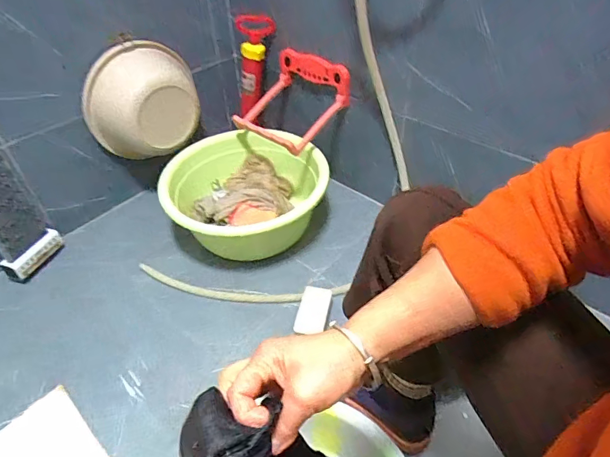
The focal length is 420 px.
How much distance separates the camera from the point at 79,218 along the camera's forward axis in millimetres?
1104

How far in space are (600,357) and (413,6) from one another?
66.6 centimetres

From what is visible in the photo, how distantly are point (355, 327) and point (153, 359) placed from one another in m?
0.66

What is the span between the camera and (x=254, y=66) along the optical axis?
3.638 feet

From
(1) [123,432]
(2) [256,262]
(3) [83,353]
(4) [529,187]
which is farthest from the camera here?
(2) [256,262]

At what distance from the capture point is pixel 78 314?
0.94 m

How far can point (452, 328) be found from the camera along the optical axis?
13.34 inches

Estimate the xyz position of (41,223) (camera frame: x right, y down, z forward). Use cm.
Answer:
(-65.0, -1.2, 102.7)

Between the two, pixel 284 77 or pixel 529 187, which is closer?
pixel 529 187

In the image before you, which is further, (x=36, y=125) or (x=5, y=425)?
(x=36, y=125)

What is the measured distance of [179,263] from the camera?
102.1 cm

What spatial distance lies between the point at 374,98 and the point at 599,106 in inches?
18.75

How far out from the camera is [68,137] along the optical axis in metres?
0.99

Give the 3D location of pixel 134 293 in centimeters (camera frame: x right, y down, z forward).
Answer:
(-39.8, 15.2, 97.2)

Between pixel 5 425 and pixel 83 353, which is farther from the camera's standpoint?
pixel 83 353

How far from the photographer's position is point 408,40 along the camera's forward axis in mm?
832

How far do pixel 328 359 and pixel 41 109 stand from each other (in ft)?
3.04

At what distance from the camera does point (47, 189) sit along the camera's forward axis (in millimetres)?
1013

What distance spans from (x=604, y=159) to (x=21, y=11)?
1170mm

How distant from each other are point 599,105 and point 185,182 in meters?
0.89

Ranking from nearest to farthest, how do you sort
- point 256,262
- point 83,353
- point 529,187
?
1. point 529,187
2. point 83,353
3. point 256,262

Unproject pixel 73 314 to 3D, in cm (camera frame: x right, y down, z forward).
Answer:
(-51.8, 19.3, 93.4)

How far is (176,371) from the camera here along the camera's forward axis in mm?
838
